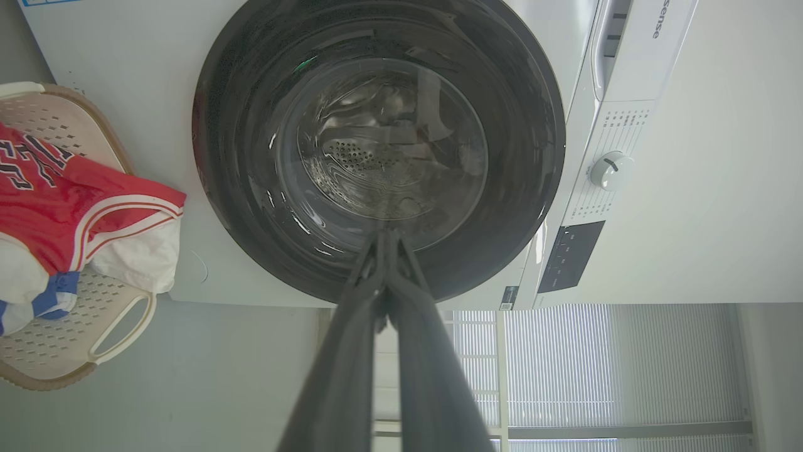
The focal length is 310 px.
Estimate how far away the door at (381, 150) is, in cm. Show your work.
Actual size ≈ 48.8 cm
Edges: (194, 150), (564, 150)
Size in pixels = 564 - 194 = 370 px
Depth = focal length * actual size / size in pixels = 310 * 48.8 / 370 = 40.9 cm
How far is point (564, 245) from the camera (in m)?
0.527
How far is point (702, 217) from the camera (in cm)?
51.9
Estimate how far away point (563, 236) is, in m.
0.516
